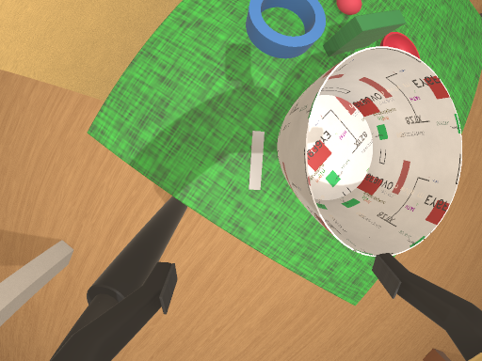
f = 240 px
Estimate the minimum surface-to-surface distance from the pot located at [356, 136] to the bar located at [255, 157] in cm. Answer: 1.9 centimeters
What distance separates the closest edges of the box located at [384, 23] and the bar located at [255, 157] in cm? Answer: 15.8 centimeters
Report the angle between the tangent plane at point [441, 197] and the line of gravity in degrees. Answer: 1°
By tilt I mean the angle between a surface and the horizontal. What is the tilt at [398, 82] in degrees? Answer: 87°
